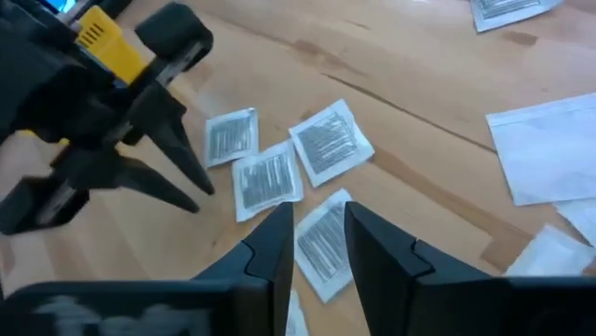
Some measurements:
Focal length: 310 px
how far is the long white packet at (265, 173) away from the gripper tips
Answer:
13.4 cm.
